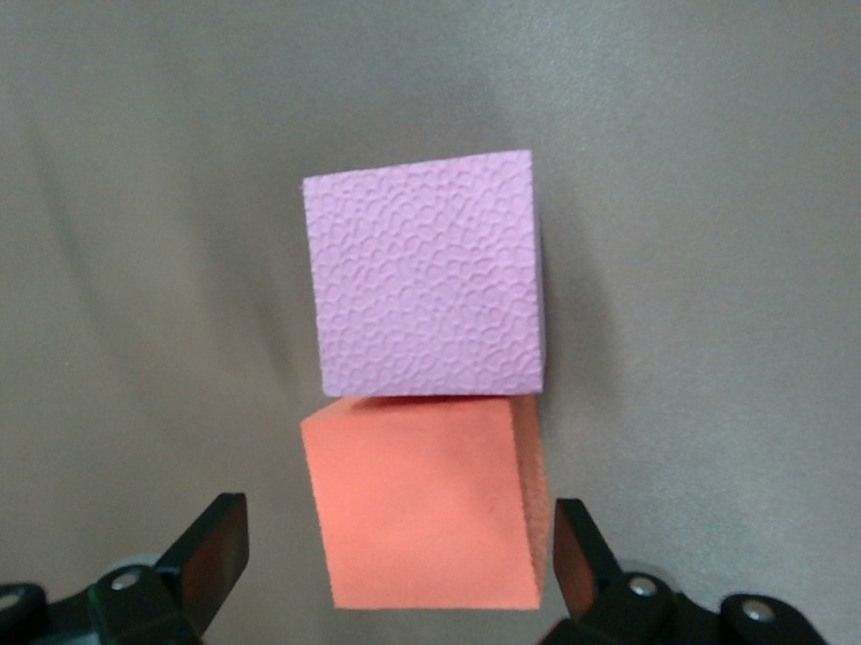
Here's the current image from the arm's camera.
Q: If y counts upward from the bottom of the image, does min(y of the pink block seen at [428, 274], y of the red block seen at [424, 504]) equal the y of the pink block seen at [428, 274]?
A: no
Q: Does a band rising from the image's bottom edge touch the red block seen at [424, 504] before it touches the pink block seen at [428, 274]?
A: yes
